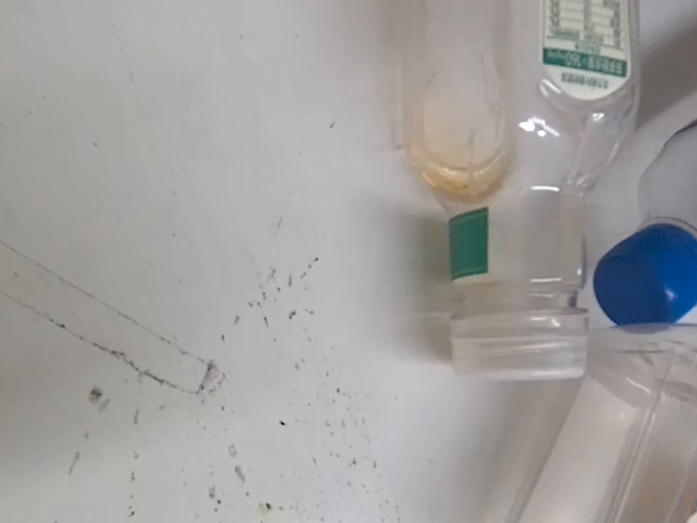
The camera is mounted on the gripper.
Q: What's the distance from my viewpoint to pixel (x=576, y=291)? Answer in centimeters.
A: 22.5 centimeters
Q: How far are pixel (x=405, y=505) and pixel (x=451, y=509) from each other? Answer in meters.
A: 0.018 meters
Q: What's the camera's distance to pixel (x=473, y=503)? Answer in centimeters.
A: 24.2 centimeters
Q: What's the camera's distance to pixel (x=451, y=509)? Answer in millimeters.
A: 238 millimeters
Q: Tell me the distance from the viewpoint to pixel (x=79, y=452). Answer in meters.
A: 0.185 meters
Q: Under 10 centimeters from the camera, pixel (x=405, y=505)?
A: no
